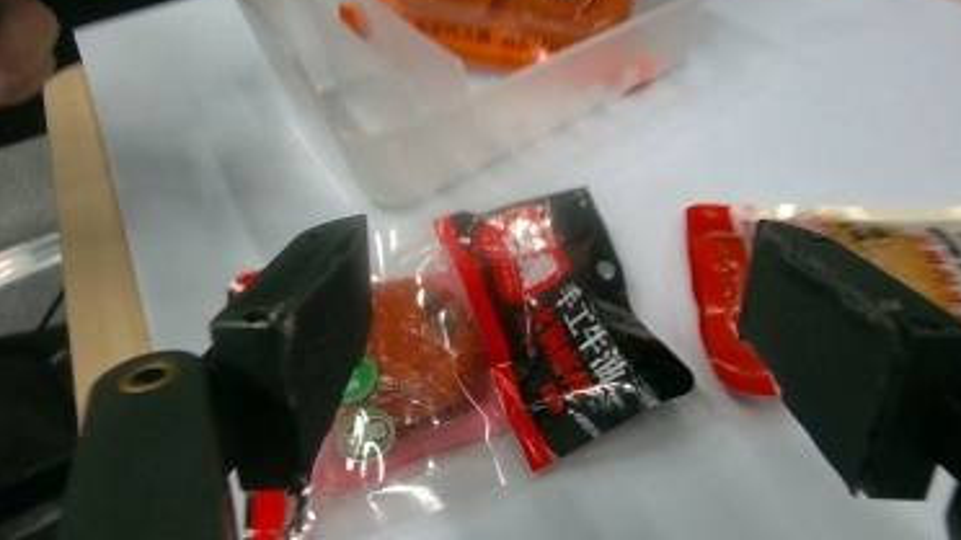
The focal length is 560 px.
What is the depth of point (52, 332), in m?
0.33
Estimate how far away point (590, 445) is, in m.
0.19
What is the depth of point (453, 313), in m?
0.21
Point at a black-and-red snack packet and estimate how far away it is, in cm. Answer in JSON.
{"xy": [582, 368], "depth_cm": 19.0}
